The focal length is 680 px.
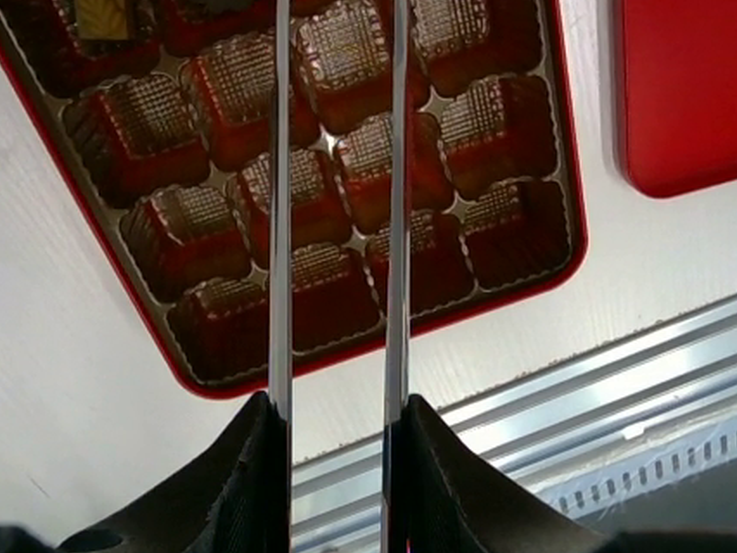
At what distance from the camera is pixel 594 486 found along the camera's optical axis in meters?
0.44

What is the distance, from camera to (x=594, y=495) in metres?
0.44

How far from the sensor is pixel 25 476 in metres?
0.36

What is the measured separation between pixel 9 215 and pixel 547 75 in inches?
9.12

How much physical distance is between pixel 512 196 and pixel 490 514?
25.2 cm

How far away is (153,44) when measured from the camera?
0.773ft

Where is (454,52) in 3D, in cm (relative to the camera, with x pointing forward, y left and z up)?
(26.0, -3.2, 8.3)

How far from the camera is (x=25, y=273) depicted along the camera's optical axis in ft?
1.01

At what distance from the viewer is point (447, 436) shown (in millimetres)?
113

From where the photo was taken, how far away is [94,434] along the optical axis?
35.5cm

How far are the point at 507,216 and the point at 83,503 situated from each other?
11.12 inches

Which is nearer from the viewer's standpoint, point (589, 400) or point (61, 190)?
point (61, 190)

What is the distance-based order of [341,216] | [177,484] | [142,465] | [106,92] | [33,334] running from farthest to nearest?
[142,465] > [33,334] > [341,216] > [106,92] > [177,484]

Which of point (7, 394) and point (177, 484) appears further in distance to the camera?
point (7, 394)

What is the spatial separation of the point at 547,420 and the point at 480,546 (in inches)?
14.13

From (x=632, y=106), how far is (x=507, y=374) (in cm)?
15.4

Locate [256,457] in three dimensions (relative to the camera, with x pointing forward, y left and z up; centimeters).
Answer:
(10.3, 1.7, -2.8)

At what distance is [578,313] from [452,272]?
109mm

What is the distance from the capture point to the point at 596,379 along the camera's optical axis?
1.302 ft

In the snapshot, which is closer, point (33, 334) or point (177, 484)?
point (177, 484)

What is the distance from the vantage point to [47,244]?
30.5 centimetres

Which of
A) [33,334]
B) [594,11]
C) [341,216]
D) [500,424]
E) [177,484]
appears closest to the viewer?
[177,484]

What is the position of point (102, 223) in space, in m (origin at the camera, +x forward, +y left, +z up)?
(0.250, 0.098, 0.019)
